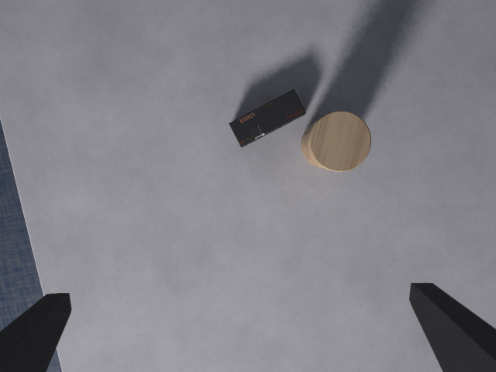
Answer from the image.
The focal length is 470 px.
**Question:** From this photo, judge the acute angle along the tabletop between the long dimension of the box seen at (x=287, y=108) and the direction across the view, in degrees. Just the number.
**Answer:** 27

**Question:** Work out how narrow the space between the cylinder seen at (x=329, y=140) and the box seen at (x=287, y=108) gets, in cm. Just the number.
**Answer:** 0.9

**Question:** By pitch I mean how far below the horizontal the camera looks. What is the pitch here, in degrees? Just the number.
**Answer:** 85

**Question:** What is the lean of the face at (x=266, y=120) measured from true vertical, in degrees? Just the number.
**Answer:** 90

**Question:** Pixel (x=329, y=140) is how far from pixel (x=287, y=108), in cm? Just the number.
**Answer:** 7.0

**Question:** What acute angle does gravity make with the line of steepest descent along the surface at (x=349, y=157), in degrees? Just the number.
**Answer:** 90

